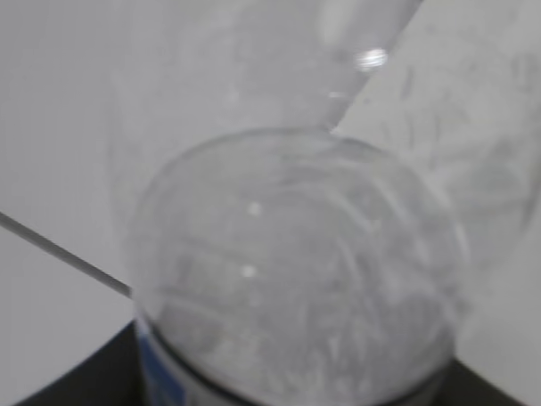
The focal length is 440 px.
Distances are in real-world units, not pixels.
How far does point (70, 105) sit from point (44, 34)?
0.198 feet

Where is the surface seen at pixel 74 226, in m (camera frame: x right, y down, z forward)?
(-0.164, 0.020, 0.368)

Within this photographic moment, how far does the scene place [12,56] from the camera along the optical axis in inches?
13.93

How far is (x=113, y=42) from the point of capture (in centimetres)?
38.1

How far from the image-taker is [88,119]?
0.378m

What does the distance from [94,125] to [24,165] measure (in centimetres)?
6.4

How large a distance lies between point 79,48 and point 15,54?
49mm

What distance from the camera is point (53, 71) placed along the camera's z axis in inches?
14.44

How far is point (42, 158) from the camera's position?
1.206 ft

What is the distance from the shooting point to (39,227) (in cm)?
36.5

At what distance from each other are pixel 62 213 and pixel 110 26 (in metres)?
0.167

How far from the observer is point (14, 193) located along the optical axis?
0.361m

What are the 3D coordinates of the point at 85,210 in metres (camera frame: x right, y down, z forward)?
(-0.156, 0.006, 0.371)

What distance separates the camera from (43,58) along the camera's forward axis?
0.363 metres

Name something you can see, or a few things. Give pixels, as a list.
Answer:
- bottle (293,277)
